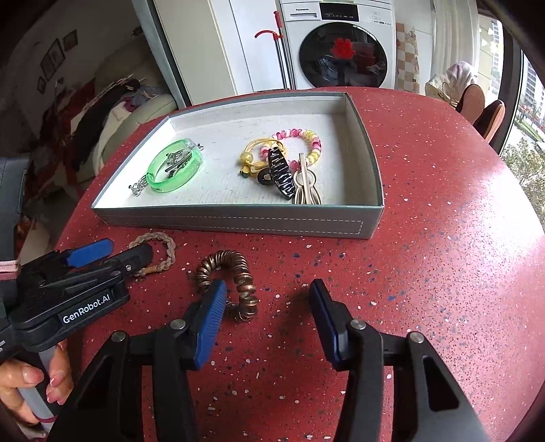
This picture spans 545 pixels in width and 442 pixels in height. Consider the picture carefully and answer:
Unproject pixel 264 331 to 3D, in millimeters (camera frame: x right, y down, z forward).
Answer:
(-1, 61, 119)

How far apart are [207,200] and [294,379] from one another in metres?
0.162

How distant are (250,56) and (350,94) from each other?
3.295 ft

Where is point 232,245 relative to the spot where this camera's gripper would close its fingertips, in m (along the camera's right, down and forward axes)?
(-0.028, -0.026, 0.031)

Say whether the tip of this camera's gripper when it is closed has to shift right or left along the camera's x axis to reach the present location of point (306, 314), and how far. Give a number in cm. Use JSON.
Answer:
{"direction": "right", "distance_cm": 2.3}

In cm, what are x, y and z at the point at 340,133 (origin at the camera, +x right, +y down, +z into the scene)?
(8.7, -11.7, 21.8)

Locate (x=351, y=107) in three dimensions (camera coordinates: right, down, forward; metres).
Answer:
(0.100, -0.148, 0.202)

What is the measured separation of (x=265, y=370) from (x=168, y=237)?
13.2 cm

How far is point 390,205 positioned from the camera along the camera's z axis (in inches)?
6.02

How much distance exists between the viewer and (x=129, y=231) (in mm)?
194

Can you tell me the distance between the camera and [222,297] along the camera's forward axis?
0.108m

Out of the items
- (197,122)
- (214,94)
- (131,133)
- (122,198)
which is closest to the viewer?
(122,198)

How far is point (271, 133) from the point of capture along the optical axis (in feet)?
0.783

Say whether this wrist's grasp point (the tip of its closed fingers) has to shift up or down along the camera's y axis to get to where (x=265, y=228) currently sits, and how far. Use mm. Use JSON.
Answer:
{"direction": "up", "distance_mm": 39}

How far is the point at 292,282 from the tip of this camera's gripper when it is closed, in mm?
17

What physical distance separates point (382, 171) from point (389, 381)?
0.179 meters

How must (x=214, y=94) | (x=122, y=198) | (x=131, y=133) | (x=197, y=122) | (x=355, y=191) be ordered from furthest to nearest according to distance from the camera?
(x=214, y=94)
(x=131, y=133)
(x=197, y=122)
(x=122, y=198)
(x=355, y=191)

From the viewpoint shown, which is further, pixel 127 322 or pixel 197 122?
pixel 197 122

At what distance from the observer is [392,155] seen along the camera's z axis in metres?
0.187

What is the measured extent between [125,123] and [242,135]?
893 millimetres

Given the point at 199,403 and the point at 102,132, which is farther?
the point at 102,132

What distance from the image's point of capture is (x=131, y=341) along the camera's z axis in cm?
6.4

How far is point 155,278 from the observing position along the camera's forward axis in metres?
0.155

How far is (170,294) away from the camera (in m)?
0.144

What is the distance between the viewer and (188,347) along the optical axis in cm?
6.6

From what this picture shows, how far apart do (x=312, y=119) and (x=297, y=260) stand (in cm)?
20.3
